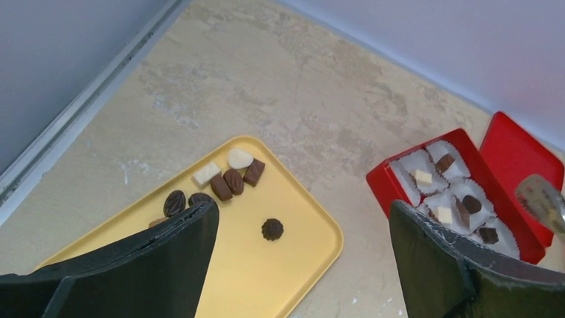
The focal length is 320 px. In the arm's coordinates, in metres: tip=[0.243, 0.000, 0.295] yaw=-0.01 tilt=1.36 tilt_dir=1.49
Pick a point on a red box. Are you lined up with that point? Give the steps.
Red box: pixel (382, 182)
Where the gripper would land if lowered vertically: (230, 284)
Offset right in the image ≈ 0.201 m
Offset up in the image ≈ 0.151 m
Image right, in the arm's axes = (cos(yaw), sin(yaw)) = (cos(-0.01), sin(-0.01)) = (1.000, -0.010)
Image up, in the arm's axes = (-sin(yaw), cos(yaw)) = (0.010, 1.000)
Move = offset right * image right + offset up * image up = 0.201 * (1.000, -0.010) + 0.151 * (0.010, 1.000) = (0.203, 0.149) m
Target = tip + move = (0.243, 0.000) + (0.203, 0.149) = (0.446, 0.149) m
Distance to move = sqrt(0.203^2 + 0.149^2) = 0.252 m
Lined up (within 0.02 m)? 0.252 >= 0.02, so no
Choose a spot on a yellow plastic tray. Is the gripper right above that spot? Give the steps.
Yellow plastic tray: pixel (265, 273)
Where the gripper would land if lowered vertically: (230, 284)
Offset right in the image ≈ 0.041 m
Offset up in the image ≈ 0.015 m
Image right, in the arm's axes = (cos(yaw), sin(yaw)) = (cos(-0.01), sin(-0.01)) = (1.000, -0.010)
Image up, in the arm's axes = (-sin(yaw), cos(yaw)) = (0.010, 1.000)
Move = offset right * image right + offset up * image up = 0.041 * (1.000, -0.010) + 0.015 * (0.010, 1.000) = (0.041, 0.015) m
Target = tip + move = (0.243, 0.000) + (0.041, 0.015) = (0.284, 0.015) m
Distance to move = sqrt(0.041^2 + 0.015^2) = 0.044 m
Lined up (within 0.02 m)? 0.044 >= 0.02, so no
